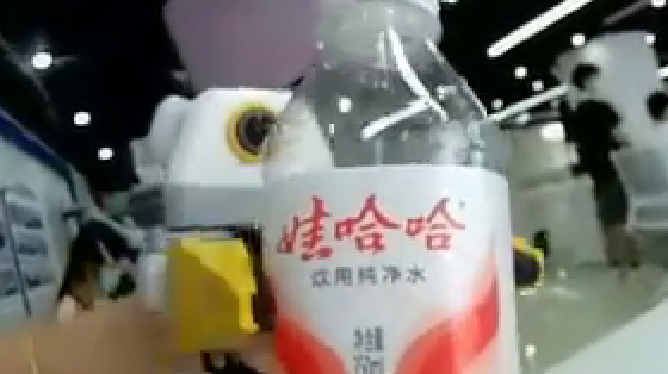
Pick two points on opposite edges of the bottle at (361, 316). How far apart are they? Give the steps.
Actual size ≈ 4.6 cm
Edge pixels: (274, 322), (515, 308)
Size in pixels = √((515 − 274)² + (322 − 308)²) = 241 px
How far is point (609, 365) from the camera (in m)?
0.632
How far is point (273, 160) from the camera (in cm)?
10.1
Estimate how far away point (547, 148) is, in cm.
502.4
